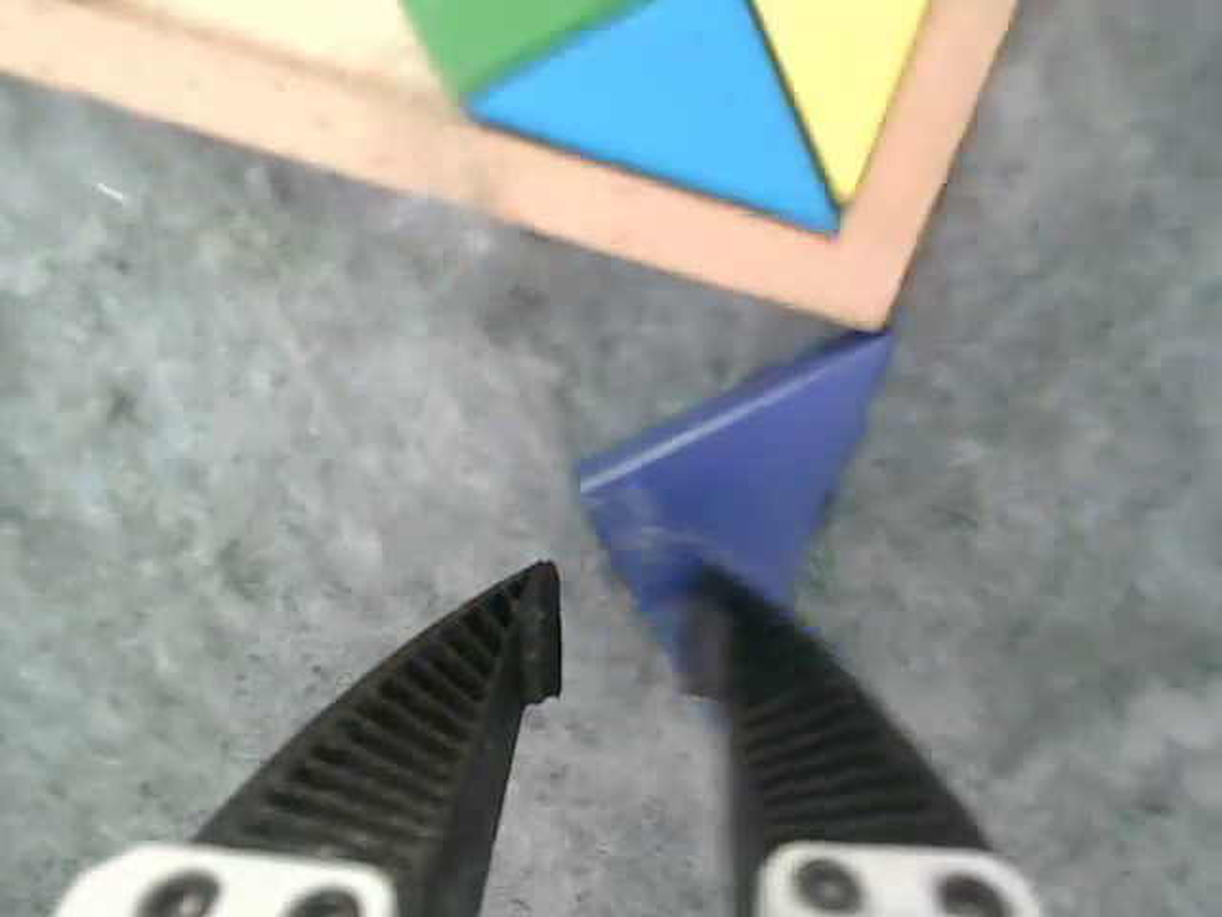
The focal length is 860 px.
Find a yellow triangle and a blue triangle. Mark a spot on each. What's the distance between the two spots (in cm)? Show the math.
Yellow triangle: at (842, 48), depth ≈ 10.2 cm
Blue triangle: at (722, 488), depth ≈ 12.2 cm
Gap in the image plane ≈ 5.4 cm
Depth gap = 12.2 - 10.2 = 2.0 cm
Straight-line distance = sqrt(gap in the image plane^2 + depth gap^2) = sqrt(5.4^2 + 2.0^2) = 5.8 cm
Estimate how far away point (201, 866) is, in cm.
7.4
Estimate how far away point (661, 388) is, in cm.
12.5
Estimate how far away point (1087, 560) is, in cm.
13.6
